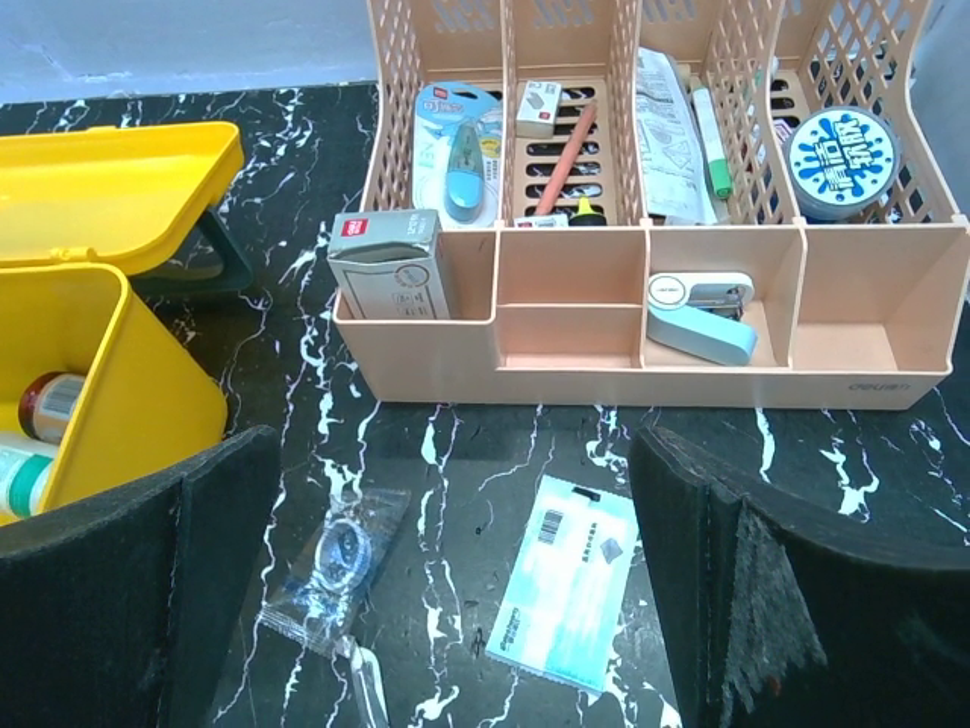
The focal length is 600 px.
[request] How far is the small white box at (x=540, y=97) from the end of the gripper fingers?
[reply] About 0.417 meters.
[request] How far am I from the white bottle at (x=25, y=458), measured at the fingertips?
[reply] About 0.303 meters.
